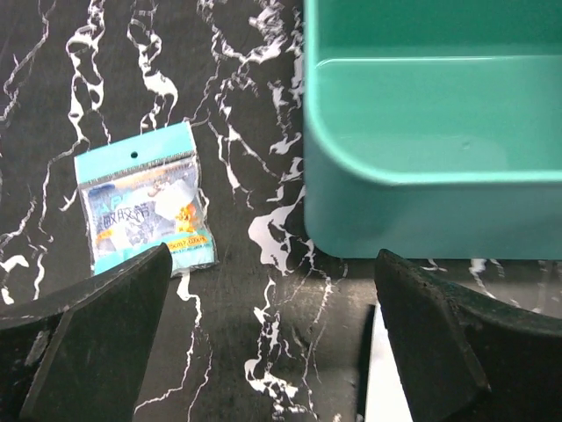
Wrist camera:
Q: Measure the straight-line distance from point column 61, row 63 to point column 103, row 207. In inches, please. Number only.
A: 5.3
Q: From point column 333, row 349, how far is point column 271, row 393? In inches, please. Number only.
A: 1.6
Q: Less than 20 inches between the lens and point column 292, row 105?
A: Yes.
Q: Which is nearer in depth, point column 229, row 57 or point column 333, row 349?
A: point column 333, row 349
Q: Am I right that point column 61, row 63 is closer to the camera than point column 247, row 353, or not?
A: No.
Q: Compute the depth of point column 103, row 207 in camera coordinates. In inches, please. Number only.
A: 8.2
